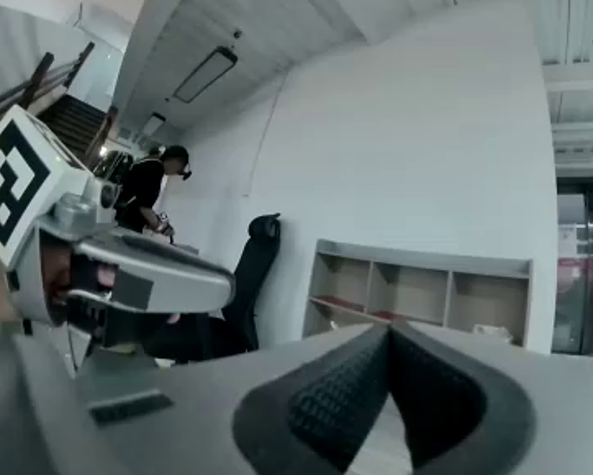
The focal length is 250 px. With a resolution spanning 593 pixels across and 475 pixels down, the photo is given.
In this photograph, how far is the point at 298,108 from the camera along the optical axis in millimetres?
1733

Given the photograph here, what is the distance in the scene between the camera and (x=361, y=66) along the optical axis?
4.410 ft

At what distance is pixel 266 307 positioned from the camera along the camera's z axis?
153.9 centimetres

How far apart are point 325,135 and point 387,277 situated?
944 millimetres

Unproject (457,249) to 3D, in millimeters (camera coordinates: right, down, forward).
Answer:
(569, 60, 763)

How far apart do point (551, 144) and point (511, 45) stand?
59.3 cm

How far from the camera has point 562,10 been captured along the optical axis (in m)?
0.507

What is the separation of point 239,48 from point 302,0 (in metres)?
0.856

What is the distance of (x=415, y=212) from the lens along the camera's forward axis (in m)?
0.918

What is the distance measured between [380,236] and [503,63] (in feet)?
3.286

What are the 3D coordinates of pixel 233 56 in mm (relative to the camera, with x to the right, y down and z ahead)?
(-598, -1393, 1751)

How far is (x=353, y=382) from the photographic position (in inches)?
3.22

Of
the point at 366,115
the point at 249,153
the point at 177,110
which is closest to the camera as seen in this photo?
the point at 366,115

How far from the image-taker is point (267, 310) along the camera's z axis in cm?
152.2

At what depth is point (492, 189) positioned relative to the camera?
0.687 m

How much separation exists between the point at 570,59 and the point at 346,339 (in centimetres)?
231.0

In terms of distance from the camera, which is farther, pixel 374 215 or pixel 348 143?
pixel 348 143

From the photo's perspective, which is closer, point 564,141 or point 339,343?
point 339,343

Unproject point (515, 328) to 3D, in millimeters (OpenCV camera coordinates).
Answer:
(669, 331, 580)

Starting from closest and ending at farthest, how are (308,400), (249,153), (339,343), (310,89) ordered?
(308,400) < (339,343) < (310,89) < (249,153)

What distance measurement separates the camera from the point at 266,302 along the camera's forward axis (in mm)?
1545

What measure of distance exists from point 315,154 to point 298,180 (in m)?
0.190
